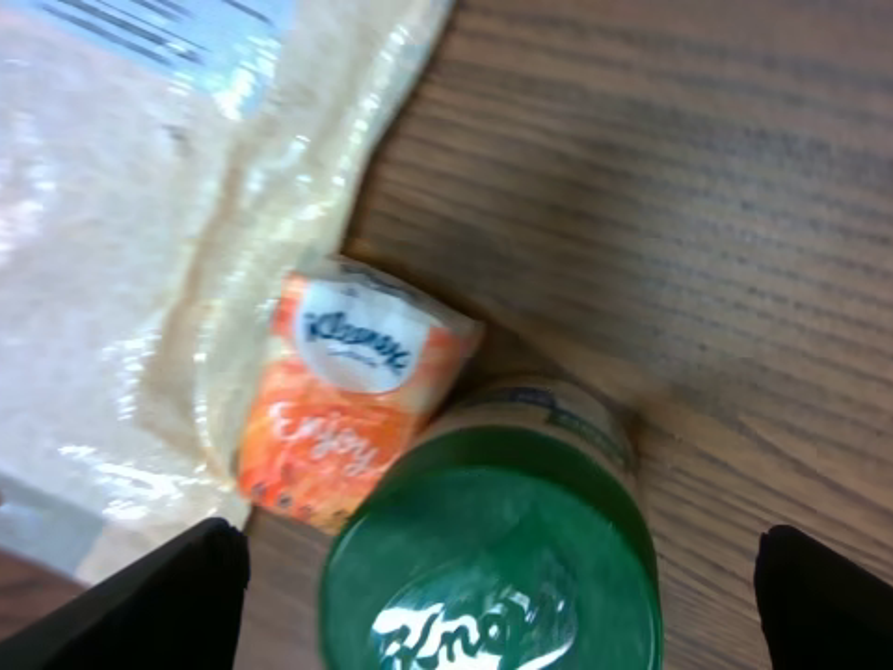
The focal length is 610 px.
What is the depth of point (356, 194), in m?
0.180
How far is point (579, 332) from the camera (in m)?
0.186
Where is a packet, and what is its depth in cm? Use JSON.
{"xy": [373, 345], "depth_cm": 16.3}
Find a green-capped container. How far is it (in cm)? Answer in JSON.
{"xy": [492, 564], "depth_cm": 10.8}
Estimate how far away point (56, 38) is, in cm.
15.2
